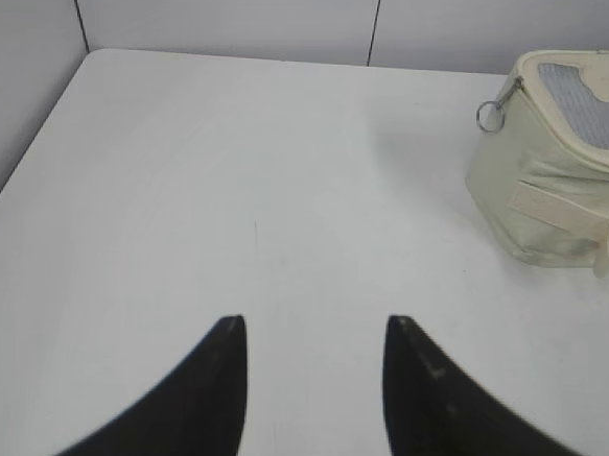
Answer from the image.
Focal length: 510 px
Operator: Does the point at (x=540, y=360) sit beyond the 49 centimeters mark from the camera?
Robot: no
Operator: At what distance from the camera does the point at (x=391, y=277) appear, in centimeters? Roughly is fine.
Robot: It's roughly 43 centimeters from the lens.
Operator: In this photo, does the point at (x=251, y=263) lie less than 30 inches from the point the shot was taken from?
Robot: yes
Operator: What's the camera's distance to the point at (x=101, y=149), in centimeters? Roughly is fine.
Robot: Roughly 54 centimeters from the viewpoint.
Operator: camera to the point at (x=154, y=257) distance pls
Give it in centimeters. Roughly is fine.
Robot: I'd estimate 44 centimeters.
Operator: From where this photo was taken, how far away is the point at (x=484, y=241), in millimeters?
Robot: The depth is 468 millimeters.
